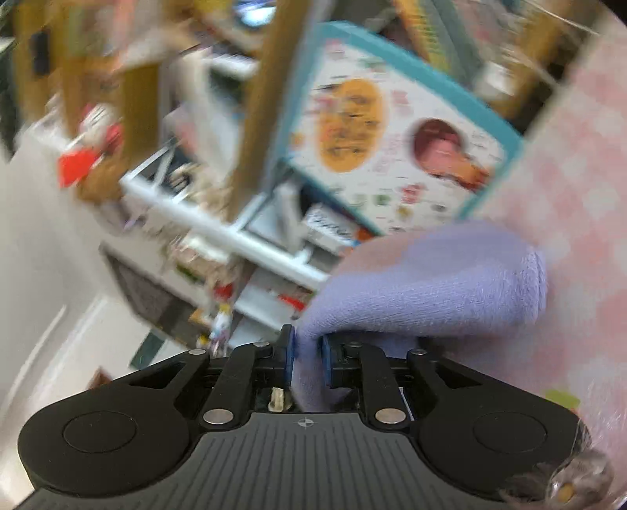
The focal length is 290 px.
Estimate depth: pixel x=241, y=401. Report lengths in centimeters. 6.1 centimeters.
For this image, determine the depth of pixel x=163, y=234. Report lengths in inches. 36.2 inches.
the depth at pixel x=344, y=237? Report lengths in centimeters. 50.2 centimeters.
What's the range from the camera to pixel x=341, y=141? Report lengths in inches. 15.0 inches.
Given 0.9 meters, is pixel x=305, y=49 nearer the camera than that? Yes.
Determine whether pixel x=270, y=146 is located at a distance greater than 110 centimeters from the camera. No.
